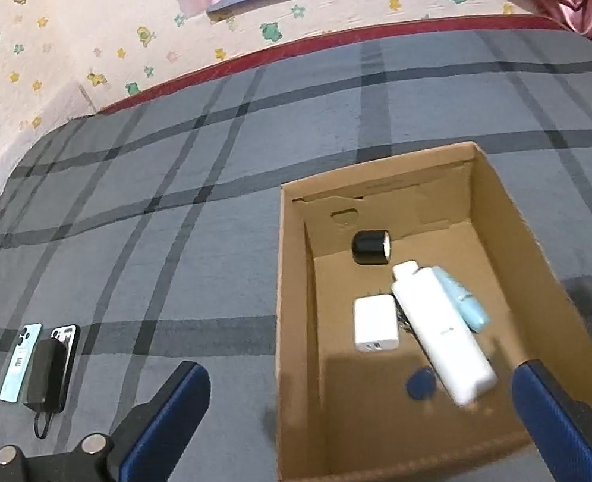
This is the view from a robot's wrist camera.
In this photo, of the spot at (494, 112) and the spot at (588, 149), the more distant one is the spot at (494, 112).
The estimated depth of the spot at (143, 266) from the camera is 55.4cm.
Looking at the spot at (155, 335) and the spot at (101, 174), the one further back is the spot at (101, 174).
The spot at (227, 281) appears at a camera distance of 47.7cm.
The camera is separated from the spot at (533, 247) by 24.9cm.
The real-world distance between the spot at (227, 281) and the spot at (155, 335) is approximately 12.3cm.
